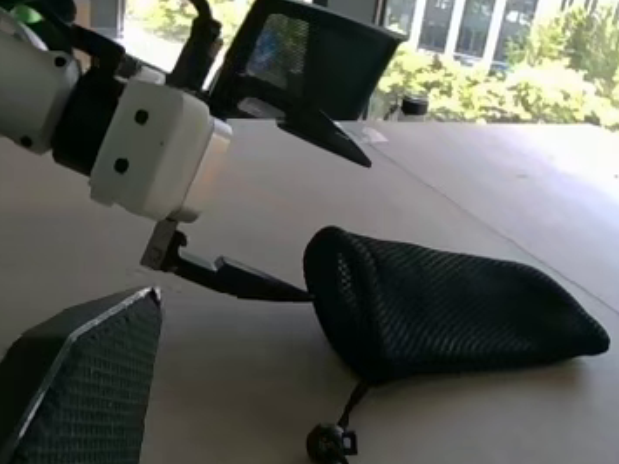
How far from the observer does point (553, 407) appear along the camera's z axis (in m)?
0.344

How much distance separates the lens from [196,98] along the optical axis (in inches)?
11.16

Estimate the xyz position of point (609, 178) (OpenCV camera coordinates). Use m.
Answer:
(0.333, -0.059, 0.753)

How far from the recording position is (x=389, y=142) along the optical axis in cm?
79.9

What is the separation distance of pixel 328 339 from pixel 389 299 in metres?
0.038

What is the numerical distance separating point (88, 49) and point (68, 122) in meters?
0.036

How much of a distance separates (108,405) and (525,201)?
24.07 inches

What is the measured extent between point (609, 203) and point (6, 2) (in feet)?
1.860

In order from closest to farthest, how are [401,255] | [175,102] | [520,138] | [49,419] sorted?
[49,419], [175,102], [401,255], [520,138]

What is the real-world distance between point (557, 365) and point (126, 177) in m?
0.257

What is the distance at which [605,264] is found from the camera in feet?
1.734

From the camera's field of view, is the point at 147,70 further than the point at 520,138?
No

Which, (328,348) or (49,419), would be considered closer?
(49,419)

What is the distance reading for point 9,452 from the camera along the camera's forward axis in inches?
2.39

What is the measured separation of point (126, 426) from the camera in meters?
0.085

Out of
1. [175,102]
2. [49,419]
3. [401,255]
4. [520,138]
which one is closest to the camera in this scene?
[49,419]

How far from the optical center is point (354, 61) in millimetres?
872

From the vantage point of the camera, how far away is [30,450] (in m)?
0.062

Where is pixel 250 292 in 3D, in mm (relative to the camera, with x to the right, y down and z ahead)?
(-29, 30, 340)

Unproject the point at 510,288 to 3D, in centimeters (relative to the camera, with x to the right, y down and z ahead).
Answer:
(11.9, 3.4, 40.2)

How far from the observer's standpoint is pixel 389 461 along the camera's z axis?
0.936 feet

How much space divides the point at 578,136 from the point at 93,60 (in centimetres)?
75.4

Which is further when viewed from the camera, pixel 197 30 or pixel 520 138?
pixel 520 138
